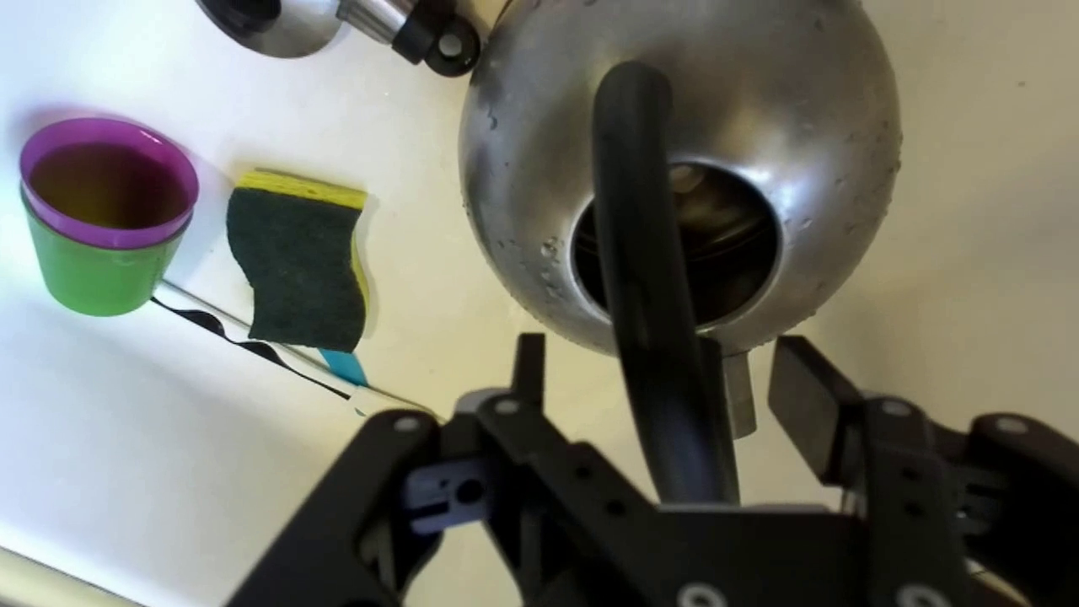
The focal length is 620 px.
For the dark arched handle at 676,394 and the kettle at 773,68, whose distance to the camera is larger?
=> the kettle
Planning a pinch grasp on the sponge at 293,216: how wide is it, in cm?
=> 7.0 cm
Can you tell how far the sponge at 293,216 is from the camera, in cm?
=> 35.3 cm
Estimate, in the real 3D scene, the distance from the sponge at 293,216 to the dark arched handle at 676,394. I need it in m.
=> 0.289 m
